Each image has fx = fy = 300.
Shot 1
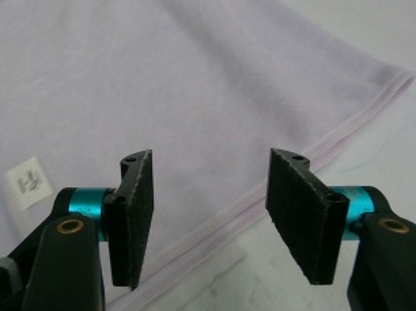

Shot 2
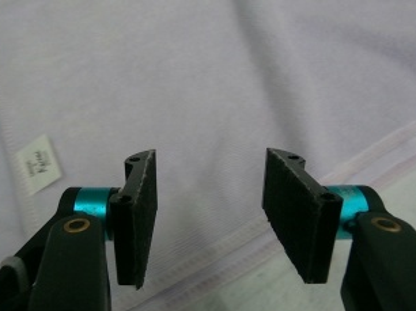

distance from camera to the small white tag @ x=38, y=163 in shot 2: 16 centimeters
